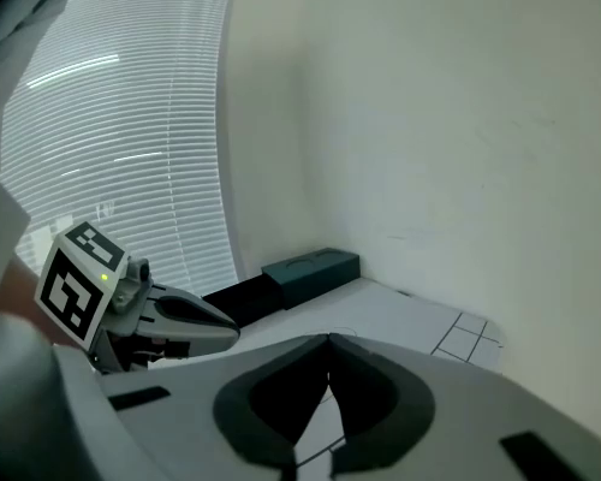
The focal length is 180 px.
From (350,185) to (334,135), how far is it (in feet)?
0.516

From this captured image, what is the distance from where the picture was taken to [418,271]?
0.326m

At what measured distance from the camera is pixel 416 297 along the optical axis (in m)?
0.331

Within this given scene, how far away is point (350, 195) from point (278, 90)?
47.3 centimetres

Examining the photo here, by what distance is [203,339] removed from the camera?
5.76 inches

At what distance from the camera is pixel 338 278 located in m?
0.450

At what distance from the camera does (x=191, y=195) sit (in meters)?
0.515

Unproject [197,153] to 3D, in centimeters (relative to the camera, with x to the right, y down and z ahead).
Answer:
(-31.9, -26.4, 50.6)

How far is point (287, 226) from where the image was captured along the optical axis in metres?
0.626

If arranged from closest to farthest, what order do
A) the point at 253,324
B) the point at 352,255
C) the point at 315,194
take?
1. the point at 253,324
2. the point at 352,255
3. the point at 315,194

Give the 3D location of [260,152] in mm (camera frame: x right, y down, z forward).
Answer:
(-135, -284, 560)

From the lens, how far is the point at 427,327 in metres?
0.241

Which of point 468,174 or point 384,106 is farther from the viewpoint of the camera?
point 384,106

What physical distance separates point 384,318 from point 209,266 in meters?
0.517

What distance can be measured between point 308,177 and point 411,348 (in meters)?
0.577

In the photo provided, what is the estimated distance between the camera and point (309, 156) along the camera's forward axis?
1.952 feet

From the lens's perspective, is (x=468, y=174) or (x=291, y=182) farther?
(x=291, y=182)

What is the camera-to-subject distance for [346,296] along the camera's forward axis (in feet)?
1.325

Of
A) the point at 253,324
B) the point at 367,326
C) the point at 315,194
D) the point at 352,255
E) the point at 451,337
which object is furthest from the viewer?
the point at 315,194

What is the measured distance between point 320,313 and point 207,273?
393 mm

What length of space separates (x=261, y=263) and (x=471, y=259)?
564mm

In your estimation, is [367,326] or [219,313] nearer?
[219,313]

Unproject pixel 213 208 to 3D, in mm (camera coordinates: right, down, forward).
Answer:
(-271, -98, 547)
